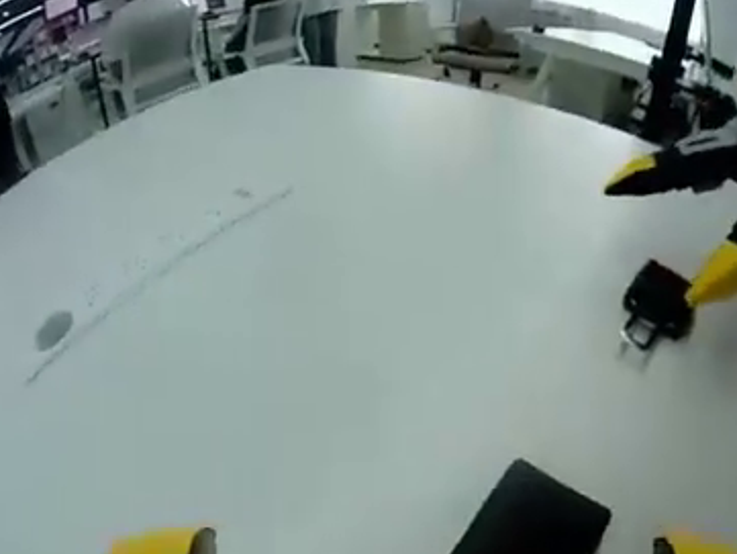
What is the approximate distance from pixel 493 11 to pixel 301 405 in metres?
3.71

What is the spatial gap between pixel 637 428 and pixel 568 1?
16.650 feet

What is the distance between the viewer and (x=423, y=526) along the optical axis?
168mm

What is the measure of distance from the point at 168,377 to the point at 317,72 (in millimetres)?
809

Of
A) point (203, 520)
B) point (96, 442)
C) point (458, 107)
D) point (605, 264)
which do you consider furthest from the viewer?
point (458, 107)

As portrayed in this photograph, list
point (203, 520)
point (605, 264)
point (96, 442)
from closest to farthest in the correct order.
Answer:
point (203, 520) < point (96, 442) < point (605, 264)

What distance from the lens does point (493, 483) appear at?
18.2 cm

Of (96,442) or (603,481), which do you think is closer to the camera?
(603,481)

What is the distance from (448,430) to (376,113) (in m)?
0.51

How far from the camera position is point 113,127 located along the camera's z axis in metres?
0.74

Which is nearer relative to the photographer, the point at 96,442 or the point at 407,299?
the point at 96,442

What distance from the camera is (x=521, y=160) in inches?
18.41

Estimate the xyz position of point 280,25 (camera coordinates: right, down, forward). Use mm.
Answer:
(-703, -1889, 2833)

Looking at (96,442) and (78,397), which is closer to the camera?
(96,442)

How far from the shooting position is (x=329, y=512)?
6.96 inches

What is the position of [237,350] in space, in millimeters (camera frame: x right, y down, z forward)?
(-82, 43, 259)

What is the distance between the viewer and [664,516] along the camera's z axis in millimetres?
153

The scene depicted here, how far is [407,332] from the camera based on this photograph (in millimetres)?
263

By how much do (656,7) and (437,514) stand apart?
5.02 meters

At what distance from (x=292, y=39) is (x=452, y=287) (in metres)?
3.29

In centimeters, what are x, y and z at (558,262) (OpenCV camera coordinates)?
(14.5, -1.4, 31.4)

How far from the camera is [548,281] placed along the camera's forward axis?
0.30 m

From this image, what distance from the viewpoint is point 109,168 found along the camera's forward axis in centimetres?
55.0
